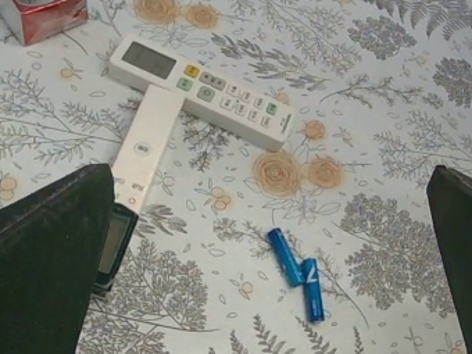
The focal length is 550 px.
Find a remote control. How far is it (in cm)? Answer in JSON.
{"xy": [221, 102], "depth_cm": 42.0}
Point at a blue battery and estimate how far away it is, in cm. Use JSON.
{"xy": [289, 263], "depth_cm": 38.3}
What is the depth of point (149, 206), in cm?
38.2
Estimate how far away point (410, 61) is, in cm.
53.7
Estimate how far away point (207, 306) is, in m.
0.359
